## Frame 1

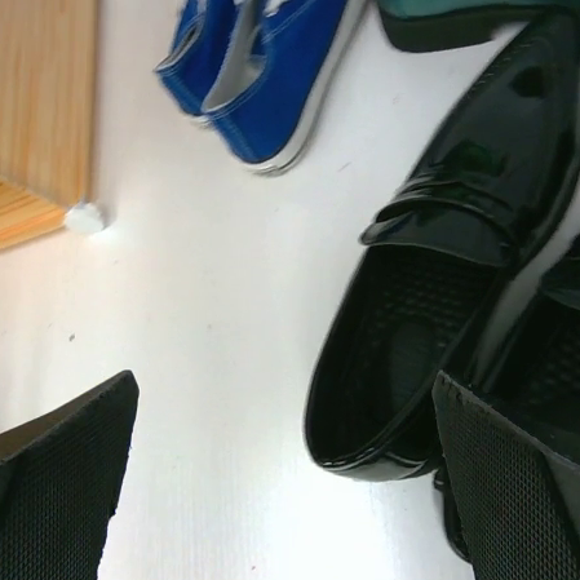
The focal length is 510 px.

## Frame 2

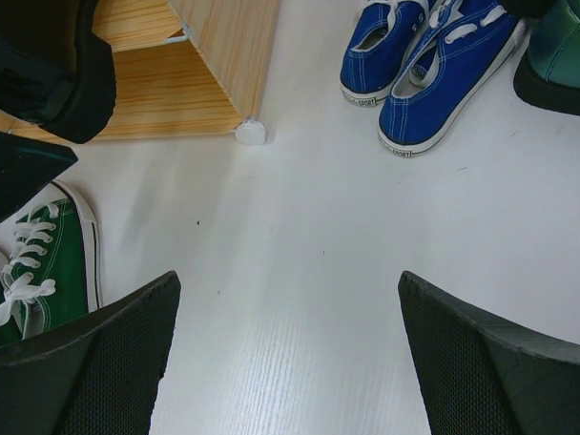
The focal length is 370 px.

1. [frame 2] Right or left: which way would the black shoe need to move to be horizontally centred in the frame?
right
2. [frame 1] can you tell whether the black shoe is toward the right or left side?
right
